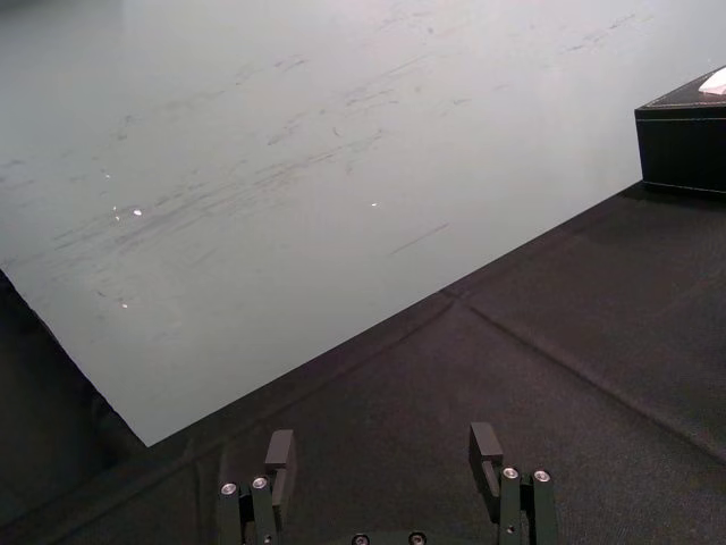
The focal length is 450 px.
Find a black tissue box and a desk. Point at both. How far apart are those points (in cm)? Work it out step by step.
Black tissue box: pixel (685, 148), depth ≈ 46.6 cm
Desk: pixel (590, 284), depth ≈ 44.9 cm
Gap in the image plane ≈ 17.9 cm
Depth gap = 46.6 − 44.9 = 1.7 cm
Distance = √(gap in the image plane² + depth gap²) = √(17.9² + 1.7²) = 18.0 cm
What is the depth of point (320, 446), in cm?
42.6
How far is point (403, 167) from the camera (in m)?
0.70
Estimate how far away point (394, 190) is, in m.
0.71
